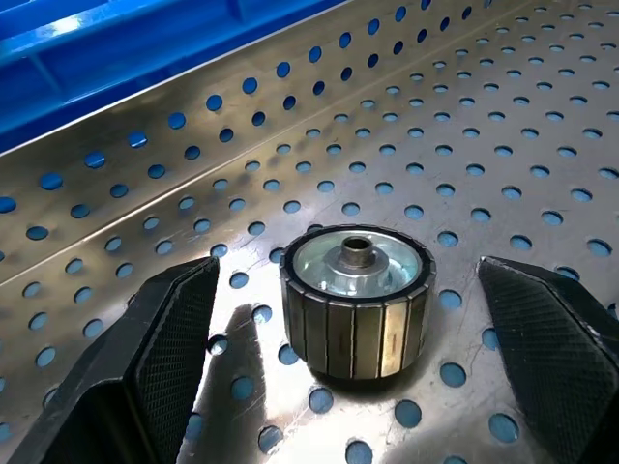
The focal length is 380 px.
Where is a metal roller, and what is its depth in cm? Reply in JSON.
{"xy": [358, 282], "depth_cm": 8.3}
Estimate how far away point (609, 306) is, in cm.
10.0
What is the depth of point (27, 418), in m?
0.099
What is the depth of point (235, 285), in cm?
11.8
